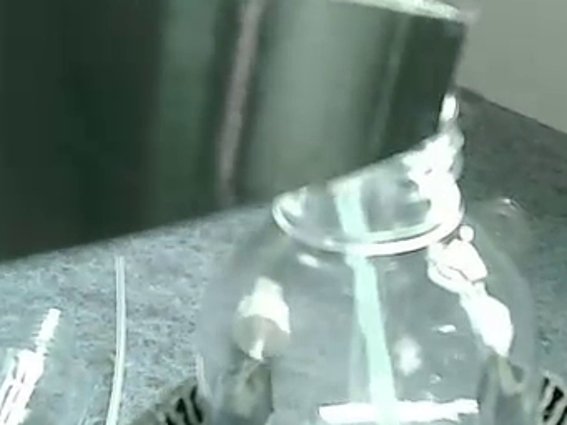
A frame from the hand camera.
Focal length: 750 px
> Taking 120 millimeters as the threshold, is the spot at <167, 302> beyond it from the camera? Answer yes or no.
Yes.
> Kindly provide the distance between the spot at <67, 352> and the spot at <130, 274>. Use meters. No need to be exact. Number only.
0.05
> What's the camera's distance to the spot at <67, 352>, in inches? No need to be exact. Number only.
11
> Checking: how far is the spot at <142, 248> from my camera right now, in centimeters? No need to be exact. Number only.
32
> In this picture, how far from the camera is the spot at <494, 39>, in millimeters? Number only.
474
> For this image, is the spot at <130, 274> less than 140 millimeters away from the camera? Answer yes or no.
No.
